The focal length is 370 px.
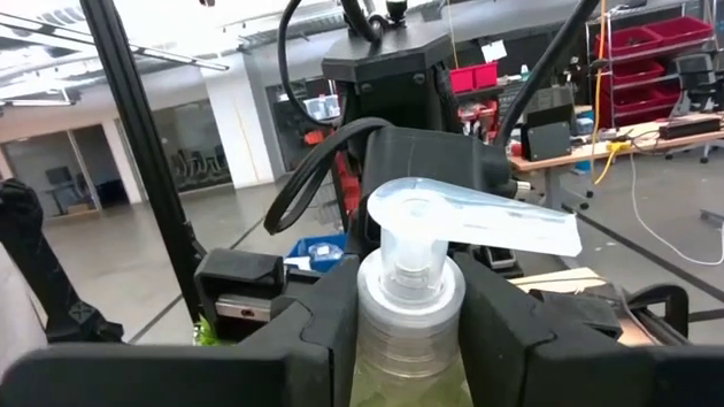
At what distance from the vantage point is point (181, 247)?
609mm

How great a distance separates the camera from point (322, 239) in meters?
2.805

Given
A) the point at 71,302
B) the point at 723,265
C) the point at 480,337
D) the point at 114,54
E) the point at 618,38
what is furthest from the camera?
the point at 618,38

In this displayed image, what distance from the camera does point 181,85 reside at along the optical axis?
5711 mm

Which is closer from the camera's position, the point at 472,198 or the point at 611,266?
the point at 472,198

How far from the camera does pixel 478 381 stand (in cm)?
8.4

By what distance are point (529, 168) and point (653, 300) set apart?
1702mm

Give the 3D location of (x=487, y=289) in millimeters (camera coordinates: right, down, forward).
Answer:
(30, 20, 87)

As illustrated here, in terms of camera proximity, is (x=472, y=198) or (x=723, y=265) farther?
(x=723, y=265)

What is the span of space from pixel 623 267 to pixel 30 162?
23.607 feet

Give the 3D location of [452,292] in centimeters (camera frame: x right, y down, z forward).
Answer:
(2.1, 2.1, 8.7)

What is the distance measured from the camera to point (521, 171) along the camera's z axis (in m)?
2.218

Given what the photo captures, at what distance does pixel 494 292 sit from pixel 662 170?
509.3 centimetres

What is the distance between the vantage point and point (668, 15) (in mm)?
4627

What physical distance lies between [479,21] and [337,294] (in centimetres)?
554.9

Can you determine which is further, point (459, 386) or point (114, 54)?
point (114, 54)

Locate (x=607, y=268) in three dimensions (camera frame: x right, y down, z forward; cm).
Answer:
(160.5, 42.5, 238.5)

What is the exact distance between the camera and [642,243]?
2.569 m

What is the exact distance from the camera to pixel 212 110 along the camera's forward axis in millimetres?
5848

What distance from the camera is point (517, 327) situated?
0.236 feet

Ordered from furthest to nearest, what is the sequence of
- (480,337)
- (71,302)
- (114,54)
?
(71,302) → (114,54) → (480,337)

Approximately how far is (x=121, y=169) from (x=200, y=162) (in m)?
1.123

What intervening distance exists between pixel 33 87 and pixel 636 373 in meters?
6.551
